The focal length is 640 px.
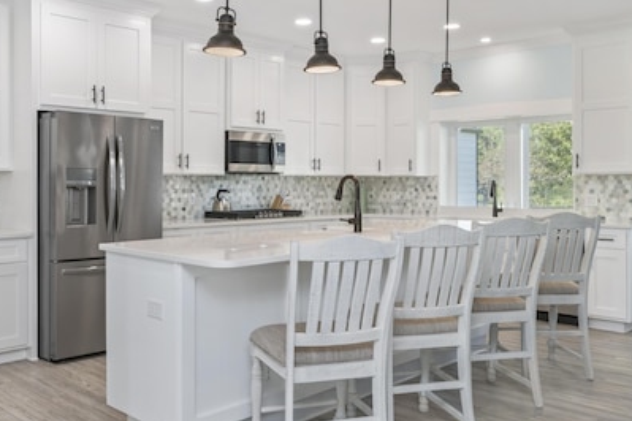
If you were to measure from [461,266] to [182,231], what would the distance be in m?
2.98

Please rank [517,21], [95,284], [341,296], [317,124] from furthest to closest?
[317,124]
[517,21]
[95,284]
[341,296]

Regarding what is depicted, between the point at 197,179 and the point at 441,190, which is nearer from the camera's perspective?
the point at 197,179

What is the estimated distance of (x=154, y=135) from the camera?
477cm

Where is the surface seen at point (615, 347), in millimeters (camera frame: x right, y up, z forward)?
(2199, -1004, 4978)

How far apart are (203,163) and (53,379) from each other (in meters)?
2.38

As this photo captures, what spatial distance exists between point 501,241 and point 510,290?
0.27 metres

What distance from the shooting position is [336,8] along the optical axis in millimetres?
5007

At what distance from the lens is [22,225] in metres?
4.39

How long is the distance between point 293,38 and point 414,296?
3830 millimetres

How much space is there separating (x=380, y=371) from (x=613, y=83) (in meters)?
4.12

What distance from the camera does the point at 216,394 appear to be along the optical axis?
2872 millimetres

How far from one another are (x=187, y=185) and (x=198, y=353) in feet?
10.8

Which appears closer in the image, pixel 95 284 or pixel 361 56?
pixel 95 284

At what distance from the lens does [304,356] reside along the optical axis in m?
2.51

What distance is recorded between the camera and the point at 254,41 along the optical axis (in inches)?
237

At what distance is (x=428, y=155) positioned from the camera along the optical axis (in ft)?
22.8

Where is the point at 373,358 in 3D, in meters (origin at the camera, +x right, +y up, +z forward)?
(0.22, -0.59, 2.61)

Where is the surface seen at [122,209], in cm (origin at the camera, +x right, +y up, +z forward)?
(-140, 0, 454)

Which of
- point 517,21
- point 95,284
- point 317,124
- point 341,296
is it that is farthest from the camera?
point 317,124

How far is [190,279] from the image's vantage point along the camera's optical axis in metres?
2.71

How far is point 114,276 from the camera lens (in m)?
3.08

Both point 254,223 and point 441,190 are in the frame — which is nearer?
point 254,223
